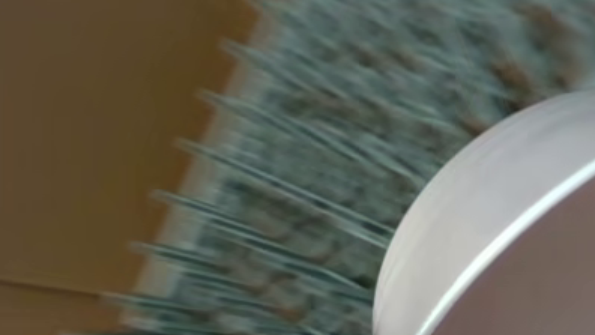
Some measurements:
1. Which object, the spot at (544, 299) or the spot at (84, 59), has more distance to the camera?
spot at (84, 59)
2. Need to know the nearer one: the spot at (520, 296) or the spot at (212, 188).
spot at (520, 296)
3. Depth to the spot at (460, 101), please. In centimeters, please.
39.8
4. Check whether the distance from the camera to the spot at (98, 220) exceeds 30 centimeters.
Yep.
5. Find the distance between the spot at (362, 119) and the camera. In centimeters, please.
46.5
6. Work out how far the spot at (98, 220) is from the spot at (212, 188). In centimeters, please.
13.3
7. Distance of the spot at (84, 59) relative to the spot at (362, 119)? In centimeters, please.
30.2
